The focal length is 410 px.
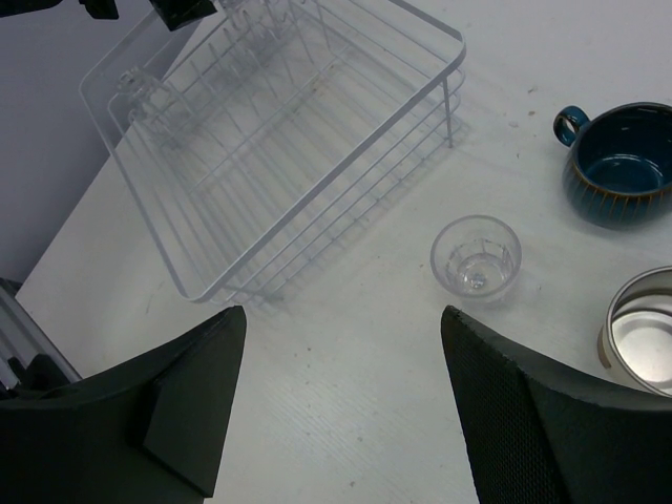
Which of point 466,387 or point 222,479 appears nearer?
point 466,387

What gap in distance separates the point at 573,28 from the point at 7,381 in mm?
763

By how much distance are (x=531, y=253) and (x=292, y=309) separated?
0.760ft

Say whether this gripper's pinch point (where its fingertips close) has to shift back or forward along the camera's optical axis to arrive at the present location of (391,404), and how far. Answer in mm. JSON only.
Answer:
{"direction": "forward", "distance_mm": 204}

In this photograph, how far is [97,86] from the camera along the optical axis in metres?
0.63

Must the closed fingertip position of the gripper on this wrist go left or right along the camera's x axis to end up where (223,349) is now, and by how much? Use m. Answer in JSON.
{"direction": "left", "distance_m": 0.035}

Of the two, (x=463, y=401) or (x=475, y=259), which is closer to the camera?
(x=463, y=401)

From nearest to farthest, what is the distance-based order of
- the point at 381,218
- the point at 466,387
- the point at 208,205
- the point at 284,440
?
the point at 466,387 → the point at 284,440 → the point at 381,218 → the point at 208,205

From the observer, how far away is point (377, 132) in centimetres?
32.8

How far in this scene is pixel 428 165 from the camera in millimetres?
418

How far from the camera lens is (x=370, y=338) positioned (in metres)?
0.38

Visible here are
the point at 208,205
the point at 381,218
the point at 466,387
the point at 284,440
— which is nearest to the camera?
the point at 466,387

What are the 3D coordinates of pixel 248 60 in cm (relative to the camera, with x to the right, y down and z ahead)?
(-13.9, -28.7, 59.5)

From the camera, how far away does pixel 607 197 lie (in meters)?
0.29

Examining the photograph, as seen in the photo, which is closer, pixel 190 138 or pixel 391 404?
pixel 391 404

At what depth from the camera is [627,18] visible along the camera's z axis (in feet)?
1.28

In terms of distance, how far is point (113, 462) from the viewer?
66mm

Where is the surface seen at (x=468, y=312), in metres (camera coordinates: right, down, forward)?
(0.107, 0.046, 0.354)

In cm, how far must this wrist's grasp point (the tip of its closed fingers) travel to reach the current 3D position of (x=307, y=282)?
28.0

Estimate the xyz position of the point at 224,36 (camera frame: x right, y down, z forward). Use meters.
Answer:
(-0.188, -0.348, 0.641)

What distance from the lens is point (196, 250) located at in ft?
1.65

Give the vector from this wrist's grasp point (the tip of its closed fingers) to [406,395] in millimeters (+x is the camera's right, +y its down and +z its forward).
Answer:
(55, 98, 201)

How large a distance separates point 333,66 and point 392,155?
170 mm

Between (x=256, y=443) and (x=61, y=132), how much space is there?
0.56m

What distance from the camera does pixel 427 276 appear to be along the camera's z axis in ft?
1.24

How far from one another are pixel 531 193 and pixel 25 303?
698 mm

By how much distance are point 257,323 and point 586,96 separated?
388mm
